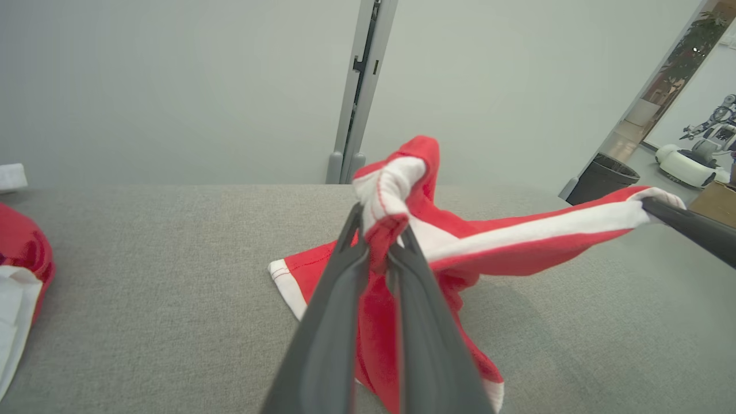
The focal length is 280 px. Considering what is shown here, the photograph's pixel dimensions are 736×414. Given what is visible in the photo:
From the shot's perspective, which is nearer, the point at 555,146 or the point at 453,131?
the point at 453,131

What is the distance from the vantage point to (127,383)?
0.612 ft

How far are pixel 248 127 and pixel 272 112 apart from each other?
0.235 feet

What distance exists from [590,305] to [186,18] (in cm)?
82.4

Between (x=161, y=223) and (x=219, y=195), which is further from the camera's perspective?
(x=219, y=195)

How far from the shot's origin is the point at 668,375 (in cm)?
31.0

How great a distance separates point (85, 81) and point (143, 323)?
0.582 metres

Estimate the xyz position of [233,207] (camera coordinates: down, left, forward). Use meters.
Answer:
(0.013, 0.173, 0.357)

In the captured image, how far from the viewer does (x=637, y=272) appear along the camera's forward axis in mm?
466

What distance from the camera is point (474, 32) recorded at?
2.339 feet

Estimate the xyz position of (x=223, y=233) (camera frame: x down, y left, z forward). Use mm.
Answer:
(41, 163, 315)

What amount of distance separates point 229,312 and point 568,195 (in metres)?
1.420

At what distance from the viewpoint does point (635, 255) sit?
1.683 ft

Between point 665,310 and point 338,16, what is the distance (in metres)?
0.792

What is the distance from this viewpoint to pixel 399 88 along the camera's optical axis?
75.1 centimetres

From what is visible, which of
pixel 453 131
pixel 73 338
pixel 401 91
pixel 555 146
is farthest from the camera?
pixel 555 146

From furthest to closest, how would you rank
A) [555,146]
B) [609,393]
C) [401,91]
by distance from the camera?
[555,146] > [401,91] > [609,393]

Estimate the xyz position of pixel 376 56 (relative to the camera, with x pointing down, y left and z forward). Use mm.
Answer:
(-345, -20, 684)

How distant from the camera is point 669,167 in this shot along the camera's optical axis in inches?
108.42

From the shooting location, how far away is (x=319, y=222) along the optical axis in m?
0.368

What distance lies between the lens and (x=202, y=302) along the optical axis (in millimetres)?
244

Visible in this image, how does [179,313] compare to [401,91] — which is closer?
[179,313]

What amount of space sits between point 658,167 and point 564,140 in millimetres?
3161
